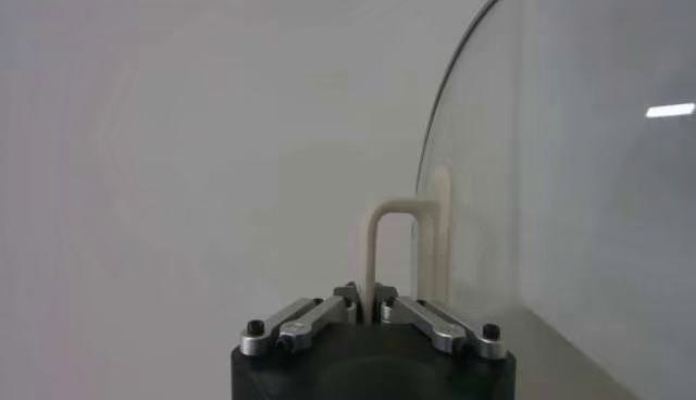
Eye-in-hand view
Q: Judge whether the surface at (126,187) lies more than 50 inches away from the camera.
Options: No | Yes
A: No
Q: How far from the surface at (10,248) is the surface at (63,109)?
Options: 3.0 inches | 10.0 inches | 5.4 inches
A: 10.0 inches
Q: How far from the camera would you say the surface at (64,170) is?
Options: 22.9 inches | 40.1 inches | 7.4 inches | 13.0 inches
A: 22.9 inches
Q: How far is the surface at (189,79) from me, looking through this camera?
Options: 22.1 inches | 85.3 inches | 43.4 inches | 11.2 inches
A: 22.1 inches
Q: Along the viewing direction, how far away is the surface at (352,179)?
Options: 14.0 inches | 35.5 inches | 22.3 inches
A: 22.3 inches
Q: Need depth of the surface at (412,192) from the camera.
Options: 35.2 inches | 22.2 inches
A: 22.2 inches
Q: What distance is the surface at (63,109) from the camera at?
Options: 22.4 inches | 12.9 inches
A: 22.4 inches
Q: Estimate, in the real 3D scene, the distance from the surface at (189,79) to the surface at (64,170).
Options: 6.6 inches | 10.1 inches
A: 10.1 inches
